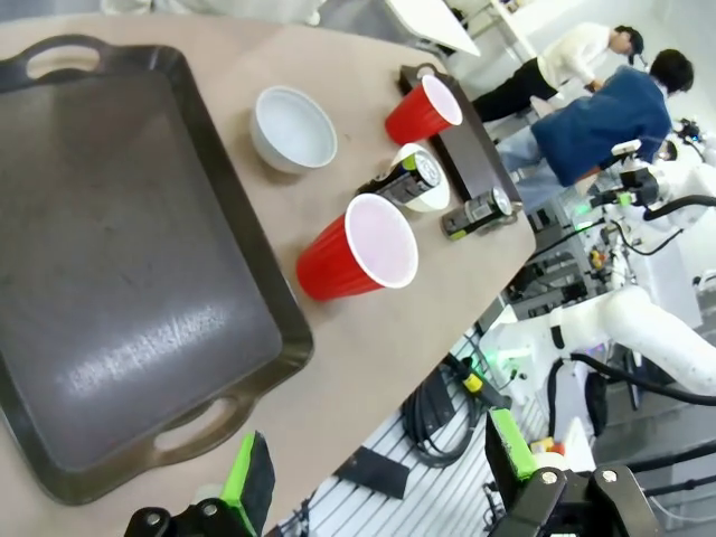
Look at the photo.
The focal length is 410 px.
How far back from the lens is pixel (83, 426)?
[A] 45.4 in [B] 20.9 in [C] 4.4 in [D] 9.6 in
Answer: [D]
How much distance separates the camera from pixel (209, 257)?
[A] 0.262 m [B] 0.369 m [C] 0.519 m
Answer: [B]
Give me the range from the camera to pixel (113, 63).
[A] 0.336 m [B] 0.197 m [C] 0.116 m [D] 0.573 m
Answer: [A]
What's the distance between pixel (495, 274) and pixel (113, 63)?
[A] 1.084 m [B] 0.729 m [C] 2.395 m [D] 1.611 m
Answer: [B]
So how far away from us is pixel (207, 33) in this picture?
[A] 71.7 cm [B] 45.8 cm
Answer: [B]
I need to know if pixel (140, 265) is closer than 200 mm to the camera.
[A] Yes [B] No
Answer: [B]
